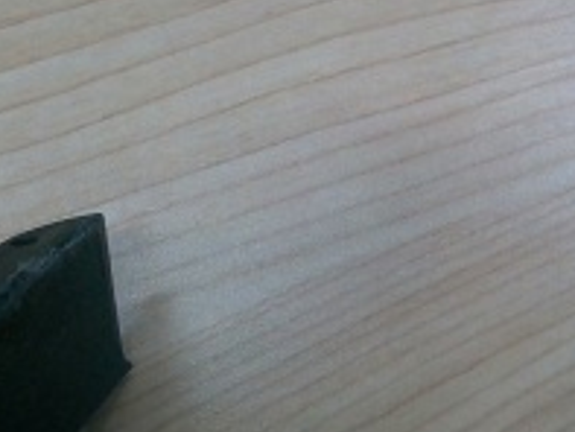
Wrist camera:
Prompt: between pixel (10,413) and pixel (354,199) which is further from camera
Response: pixel (354,199)

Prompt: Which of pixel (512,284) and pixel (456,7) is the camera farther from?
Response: pixel (456,7)

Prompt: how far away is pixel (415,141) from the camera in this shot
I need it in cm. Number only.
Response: 11.2

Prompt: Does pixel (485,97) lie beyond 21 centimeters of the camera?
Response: no

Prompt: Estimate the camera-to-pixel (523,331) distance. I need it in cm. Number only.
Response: 9.6

